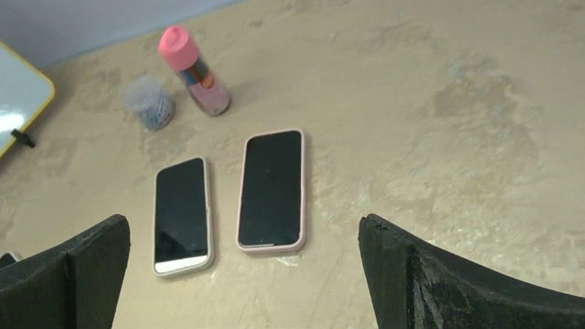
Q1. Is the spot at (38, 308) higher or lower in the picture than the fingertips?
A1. lower

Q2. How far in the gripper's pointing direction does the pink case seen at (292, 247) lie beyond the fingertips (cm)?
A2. 11.4

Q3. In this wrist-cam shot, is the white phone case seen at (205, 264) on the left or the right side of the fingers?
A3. left

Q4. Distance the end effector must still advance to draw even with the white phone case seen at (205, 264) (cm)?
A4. 11.5

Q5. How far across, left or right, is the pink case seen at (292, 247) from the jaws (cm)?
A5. right: 4.7

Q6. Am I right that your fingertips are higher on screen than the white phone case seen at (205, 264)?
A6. yes

